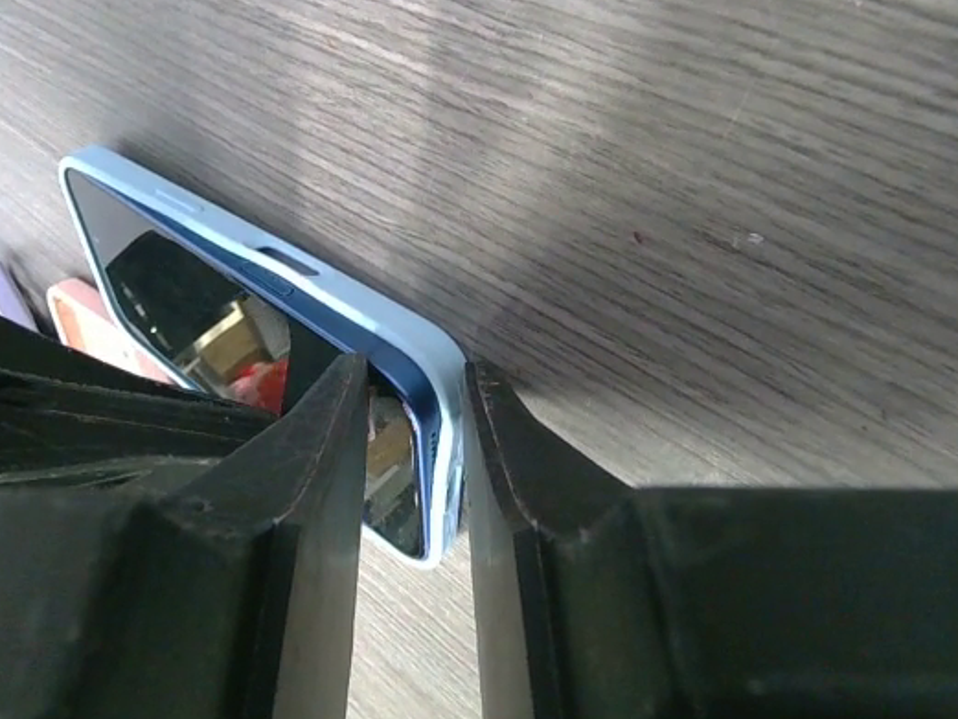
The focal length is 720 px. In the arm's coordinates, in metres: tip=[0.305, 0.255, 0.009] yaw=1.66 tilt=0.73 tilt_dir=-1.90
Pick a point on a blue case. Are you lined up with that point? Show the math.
Blue case: pixel (263, 276)
Going straight down, the gripper lands at: (415, 375)
Error right in the picture ≈ -0.045 m
Error up in the picture ≈ 0.006 m
Picture right, in the arm's axes = (cos(yaw), sin(yaw)) = (cos(1.66), sin(1.66)) = (-0.089, 0.996)
Picture up, in the arm's axes = (-sin(yaw), cos(yaw)) = (-0.996, -0.089)
Move = error right × picture right + error up × picture up = -0.045 × (-0.089, 0.996) + 0.006 × (-0.996, -0.089) = (-0.002, -0.045) m
New position = tip + move = (0.305, 0.255) + (-0.002, -0.045) = (0.303, 0.210) m
Distance to move = √((-0.002)² + (-0.045)²) = 0.045 m
Lined up (within 0.02 m)? 0.045 ≥ 0.02, so no
